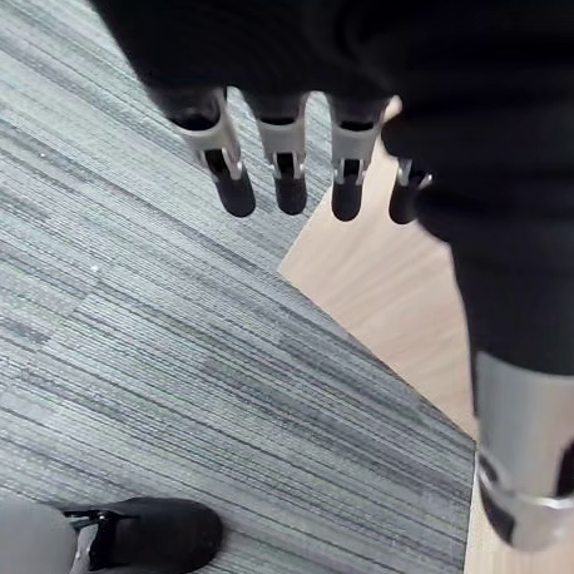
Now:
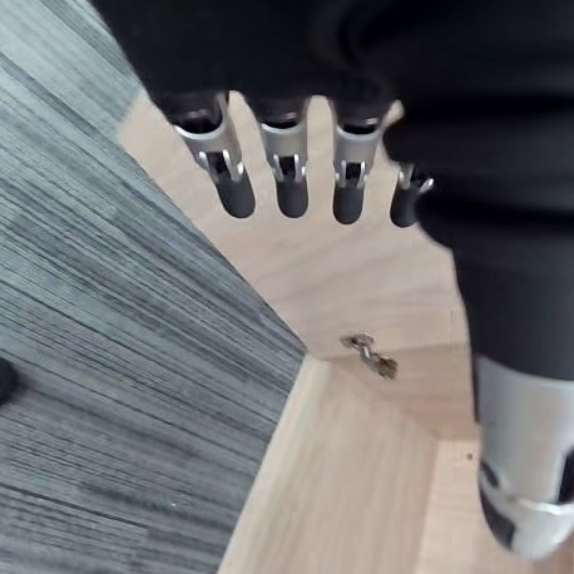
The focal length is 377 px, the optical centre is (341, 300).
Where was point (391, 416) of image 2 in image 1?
out of view
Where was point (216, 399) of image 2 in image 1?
[398, 519]
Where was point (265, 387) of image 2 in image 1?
[443, 499]
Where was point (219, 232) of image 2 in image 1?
[377, 339]
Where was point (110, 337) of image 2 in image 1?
[293, 463]
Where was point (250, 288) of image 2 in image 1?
[405, 387]
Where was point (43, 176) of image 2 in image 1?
[221, 316]
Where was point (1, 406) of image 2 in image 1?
[213, 556]
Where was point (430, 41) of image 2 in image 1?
on the gripper
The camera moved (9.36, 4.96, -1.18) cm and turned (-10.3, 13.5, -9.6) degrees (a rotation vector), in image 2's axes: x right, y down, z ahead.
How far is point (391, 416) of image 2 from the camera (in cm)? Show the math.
Match in image 1: out of view, so can't triangulate
Depth ≈ 68.0 cm
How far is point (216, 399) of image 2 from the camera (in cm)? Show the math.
Match in image 1: (398, 519)
Lens distortion: small
With the camera's turn undone = (398, 519) rotated by (10.3, -13.5, 9.6) degrees = (279, 435)
Shift in x = 279 − 216 = 63 px
Pixels from centre = 279 − 341 = -62 px
Depth = (focal length × move right − pixels from centre × move ahead) / shift = (377 × 9.36 − (-62) × (-1.18)) / 63 = (3528.72 − 73.16) / 63 = 3455.56 / 63 = 54.9 cm
